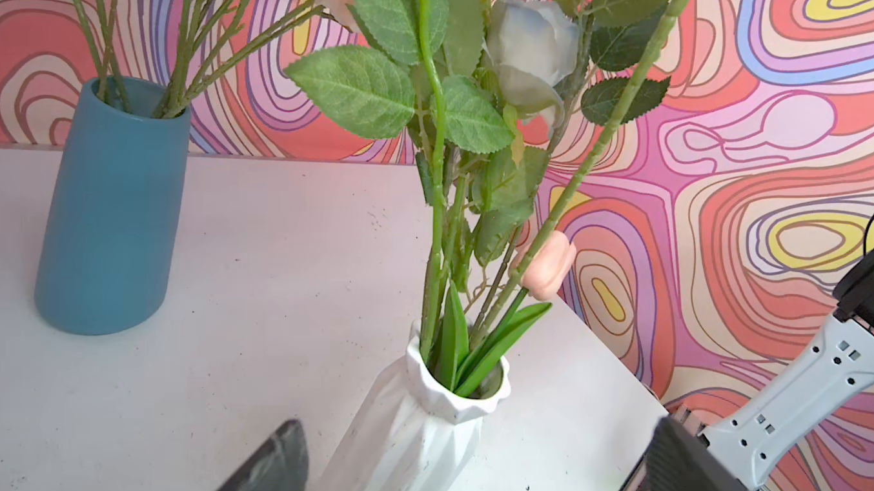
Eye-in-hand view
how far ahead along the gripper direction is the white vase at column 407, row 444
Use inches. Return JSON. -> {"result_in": 4.0}
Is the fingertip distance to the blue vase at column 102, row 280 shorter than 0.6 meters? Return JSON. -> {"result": true}
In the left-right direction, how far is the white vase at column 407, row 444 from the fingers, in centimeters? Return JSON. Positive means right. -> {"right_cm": -4.0}
